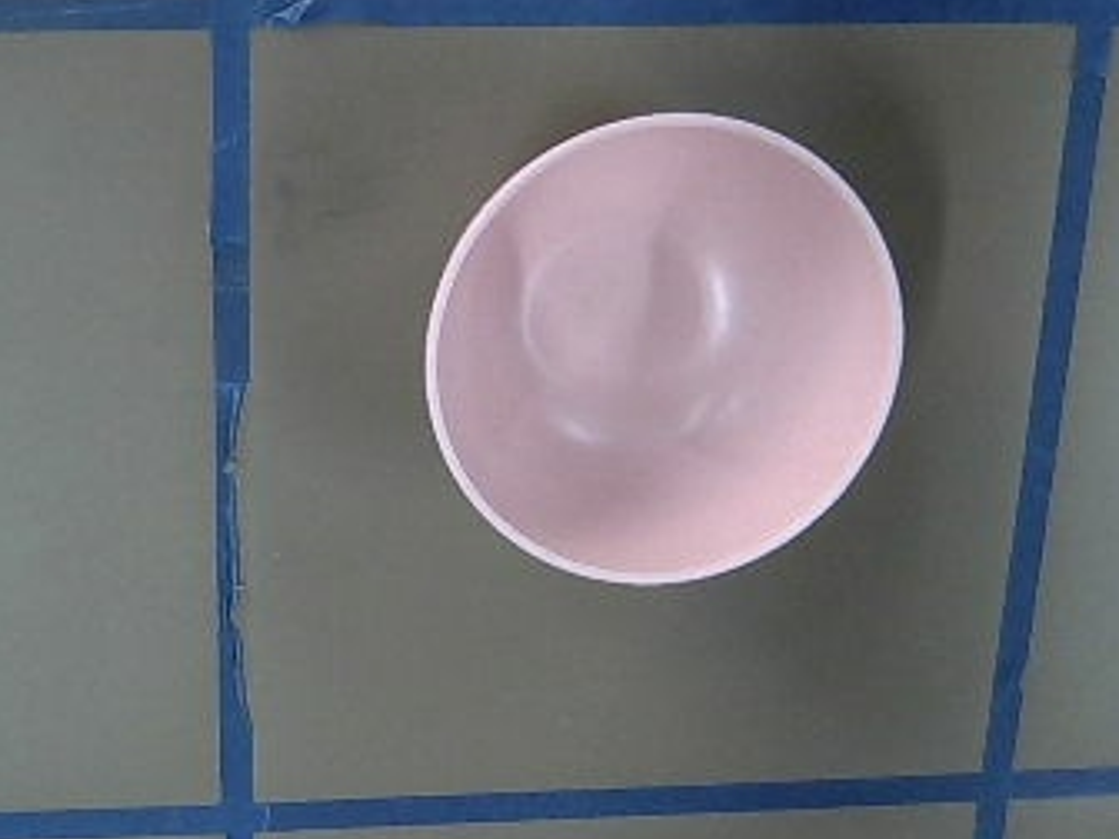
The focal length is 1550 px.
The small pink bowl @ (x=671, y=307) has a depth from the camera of 42.5cm.
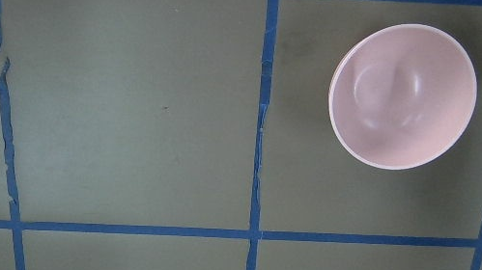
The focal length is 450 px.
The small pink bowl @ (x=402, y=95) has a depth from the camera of 40.9cm.
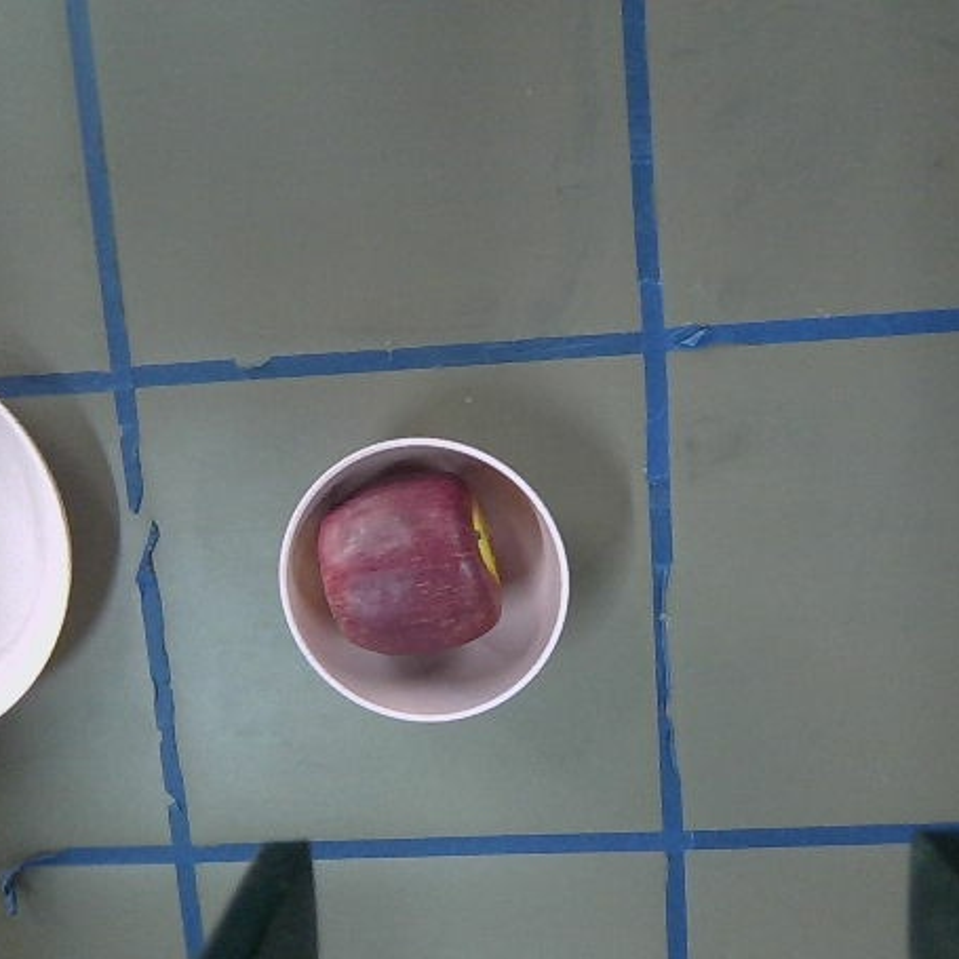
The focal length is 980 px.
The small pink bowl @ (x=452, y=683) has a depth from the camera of 43.0cm.
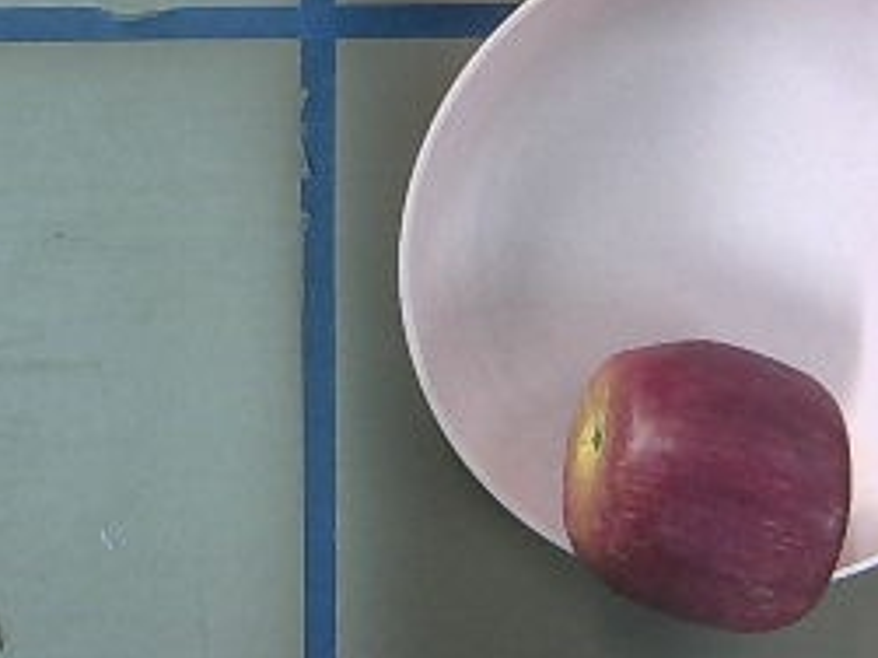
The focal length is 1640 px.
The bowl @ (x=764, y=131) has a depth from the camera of 47.7cm.
